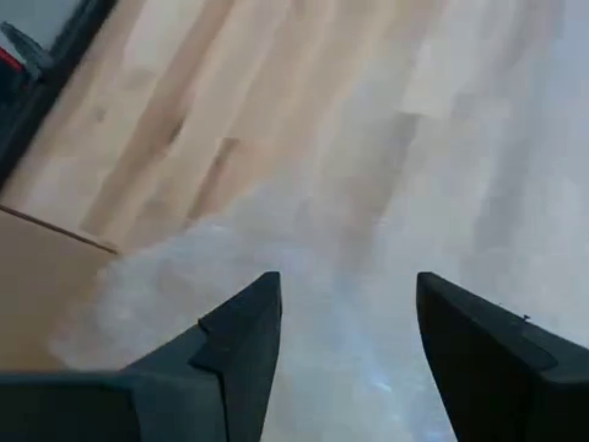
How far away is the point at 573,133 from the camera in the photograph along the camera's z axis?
29.9 centimetres

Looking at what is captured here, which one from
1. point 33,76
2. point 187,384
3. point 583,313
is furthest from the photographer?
point 33,76

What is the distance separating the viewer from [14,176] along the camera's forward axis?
0.382 meters

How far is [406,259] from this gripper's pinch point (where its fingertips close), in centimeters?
20.1

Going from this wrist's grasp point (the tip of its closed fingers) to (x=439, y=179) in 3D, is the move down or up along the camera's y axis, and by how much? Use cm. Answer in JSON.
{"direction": "up", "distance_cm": 5.3}

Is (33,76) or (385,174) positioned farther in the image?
(33,76)

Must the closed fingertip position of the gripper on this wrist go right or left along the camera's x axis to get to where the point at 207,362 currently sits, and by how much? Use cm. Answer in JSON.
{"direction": "left", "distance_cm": 2.9}

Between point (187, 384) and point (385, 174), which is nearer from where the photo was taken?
point (187, 384)

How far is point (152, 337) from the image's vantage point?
0.315m

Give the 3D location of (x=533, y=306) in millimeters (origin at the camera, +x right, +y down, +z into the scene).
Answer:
(170, 60, 271)

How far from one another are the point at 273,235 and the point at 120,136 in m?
0.179

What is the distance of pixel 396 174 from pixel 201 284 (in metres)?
0.179

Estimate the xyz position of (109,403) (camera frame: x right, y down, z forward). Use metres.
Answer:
(-0.016, 0.016, 0.035)

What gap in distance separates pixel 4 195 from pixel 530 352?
44.1 centimetres

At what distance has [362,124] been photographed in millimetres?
335

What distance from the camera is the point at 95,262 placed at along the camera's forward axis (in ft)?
1.043

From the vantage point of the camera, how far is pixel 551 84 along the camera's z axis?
0.313 m

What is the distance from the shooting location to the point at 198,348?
0.066 meters

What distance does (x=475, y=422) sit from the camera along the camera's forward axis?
73 millimetres

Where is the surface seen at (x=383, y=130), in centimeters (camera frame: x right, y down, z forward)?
(7.5, -7.6, 33.0)

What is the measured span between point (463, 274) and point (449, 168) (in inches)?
3.33

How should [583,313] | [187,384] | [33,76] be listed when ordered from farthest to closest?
[33,76], [583,313], [187,384]

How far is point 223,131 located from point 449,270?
0.734 feet

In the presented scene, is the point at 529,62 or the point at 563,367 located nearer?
the point at 563,367

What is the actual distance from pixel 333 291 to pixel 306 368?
59 mm

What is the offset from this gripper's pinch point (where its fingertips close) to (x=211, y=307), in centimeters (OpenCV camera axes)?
(-8.0, 4.7, 20.5)

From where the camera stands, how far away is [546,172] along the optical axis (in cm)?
29.5
